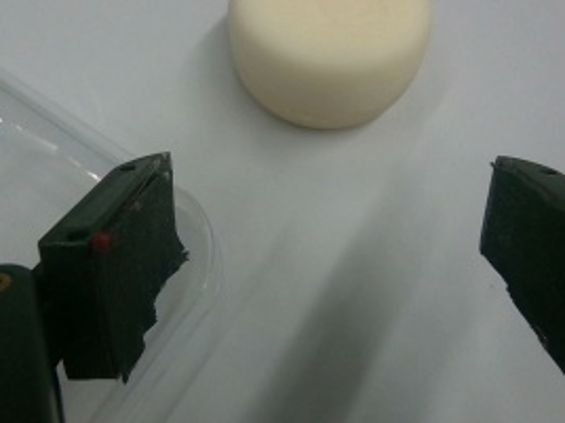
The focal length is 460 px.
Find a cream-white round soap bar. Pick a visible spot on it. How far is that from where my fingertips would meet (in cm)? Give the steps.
Where the fingertips would meet: pixel (328, 201), depth ≈ 11.4 cm
Cream-white round soap bar: pixel (329, 7), depth ≈ 13.6 cm
Ahead = object depth − fingertip depth = 13.6 − 11.4 = 2.2 cm
Right of the fingertips ≈ 0.3 cm
Down from the fingertips ≈ -5.6 cm
Total distance = √(ahead² + right² + down²) = √(2.2² + 0.3² + (-5.6)²) = 6.0 cm
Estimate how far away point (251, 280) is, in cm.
13.8
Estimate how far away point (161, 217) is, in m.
0.09
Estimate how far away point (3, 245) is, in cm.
13.9
